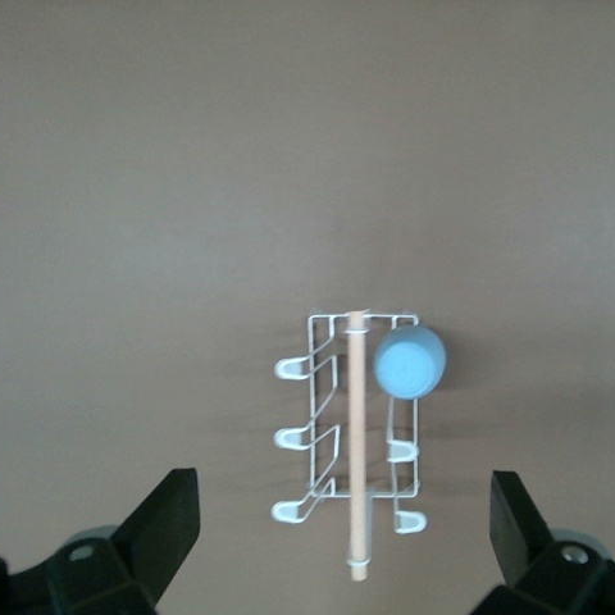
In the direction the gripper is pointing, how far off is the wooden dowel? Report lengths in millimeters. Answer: 279 millimetres.
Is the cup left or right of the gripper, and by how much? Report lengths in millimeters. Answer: Right: 41 millimetres.
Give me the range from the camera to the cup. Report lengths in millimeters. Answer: 461 millimetres.
